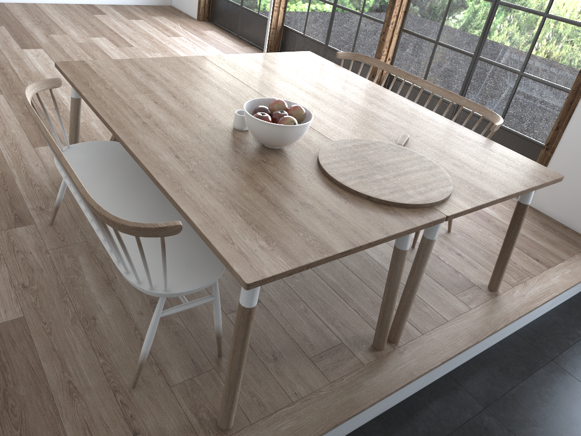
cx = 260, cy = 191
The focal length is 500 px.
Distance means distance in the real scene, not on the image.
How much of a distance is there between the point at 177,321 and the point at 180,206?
78cm

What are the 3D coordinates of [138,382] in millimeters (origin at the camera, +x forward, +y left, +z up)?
(1990, 485, -759)

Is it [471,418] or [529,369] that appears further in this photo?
[529,369]

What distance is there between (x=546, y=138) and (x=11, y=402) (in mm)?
3778

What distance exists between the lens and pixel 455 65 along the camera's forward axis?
425 centimetres

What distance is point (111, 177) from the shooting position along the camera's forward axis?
2.41 metres

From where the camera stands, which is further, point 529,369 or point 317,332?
point 529,369

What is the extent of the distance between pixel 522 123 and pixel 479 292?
1.73 meters

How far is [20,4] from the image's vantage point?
6.75 m

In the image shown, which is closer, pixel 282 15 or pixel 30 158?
pixel 30 158

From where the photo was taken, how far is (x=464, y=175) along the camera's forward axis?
2302 millimetres

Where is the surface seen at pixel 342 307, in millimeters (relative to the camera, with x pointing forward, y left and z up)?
(2529, -412, -589)

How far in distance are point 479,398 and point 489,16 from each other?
9.62 ft

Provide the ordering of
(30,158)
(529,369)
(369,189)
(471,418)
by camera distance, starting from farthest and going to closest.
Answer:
(30,158) → (529,369) → (471,418) → (369,189)

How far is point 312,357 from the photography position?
7.30ft

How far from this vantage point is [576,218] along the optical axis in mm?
3535

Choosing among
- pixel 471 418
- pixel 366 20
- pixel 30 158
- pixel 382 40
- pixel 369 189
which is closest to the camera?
pixel 369 189

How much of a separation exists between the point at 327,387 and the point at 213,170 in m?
1.03

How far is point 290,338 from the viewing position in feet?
7.56

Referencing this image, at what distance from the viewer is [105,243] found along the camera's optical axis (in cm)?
198

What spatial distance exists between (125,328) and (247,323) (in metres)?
0.81

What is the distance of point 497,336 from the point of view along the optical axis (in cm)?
262

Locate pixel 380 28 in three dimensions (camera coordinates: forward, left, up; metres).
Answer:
(4.84, -1.15, 1.57)
